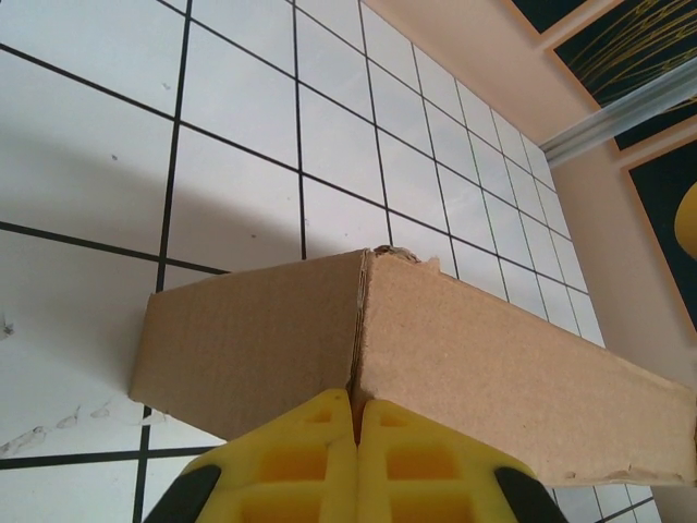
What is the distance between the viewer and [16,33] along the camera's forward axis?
230 mm

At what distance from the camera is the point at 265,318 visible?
0.129 m

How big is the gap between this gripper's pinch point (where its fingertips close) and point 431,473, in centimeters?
2.5

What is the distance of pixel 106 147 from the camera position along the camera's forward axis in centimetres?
24.1

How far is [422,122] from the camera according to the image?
20.48 inches

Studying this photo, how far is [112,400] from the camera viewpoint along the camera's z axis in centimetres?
20.0

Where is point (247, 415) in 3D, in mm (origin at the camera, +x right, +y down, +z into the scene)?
(-29, 44, 126)

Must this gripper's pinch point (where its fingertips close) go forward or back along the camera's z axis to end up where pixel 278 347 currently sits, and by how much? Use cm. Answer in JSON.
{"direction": "forward", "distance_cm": 2.7}

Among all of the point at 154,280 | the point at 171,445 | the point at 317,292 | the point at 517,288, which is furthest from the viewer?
the point at 517,288

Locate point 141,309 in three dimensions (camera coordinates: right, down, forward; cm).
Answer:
(-10.7, 2.4, 22.3)

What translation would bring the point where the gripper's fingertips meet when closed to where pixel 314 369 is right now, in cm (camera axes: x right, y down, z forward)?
(-0.9, -0.8, 1.3)

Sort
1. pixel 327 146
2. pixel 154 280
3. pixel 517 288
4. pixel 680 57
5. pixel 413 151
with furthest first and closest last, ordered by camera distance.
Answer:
1. pixel 680 57
2. pixel 517 288
3. pixel 413 151
4. pixel 327 146
5. pixel 154 280

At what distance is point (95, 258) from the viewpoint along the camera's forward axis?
217mm

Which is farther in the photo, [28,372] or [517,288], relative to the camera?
[517,288]

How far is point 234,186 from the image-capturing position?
0.293 m

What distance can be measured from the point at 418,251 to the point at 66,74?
303 mm

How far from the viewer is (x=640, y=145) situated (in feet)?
2.541

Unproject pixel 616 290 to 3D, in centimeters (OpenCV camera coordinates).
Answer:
(47.2, 4.6, 74.6)

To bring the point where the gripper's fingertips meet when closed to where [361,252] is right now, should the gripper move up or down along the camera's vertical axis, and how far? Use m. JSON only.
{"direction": "up", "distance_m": 0.037}

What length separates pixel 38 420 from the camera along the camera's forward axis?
17.9cm

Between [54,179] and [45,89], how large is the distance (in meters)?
0.054

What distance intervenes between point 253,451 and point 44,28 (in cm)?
28.3

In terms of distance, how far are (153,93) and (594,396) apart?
0.295 meters

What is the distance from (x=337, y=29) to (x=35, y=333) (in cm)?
41.4

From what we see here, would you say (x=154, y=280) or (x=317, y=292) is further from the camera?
(x=154, y=280)

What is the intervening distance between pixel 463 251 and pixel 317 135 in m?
0.210

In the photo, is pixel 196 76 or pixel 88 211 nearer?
pixel 88 211
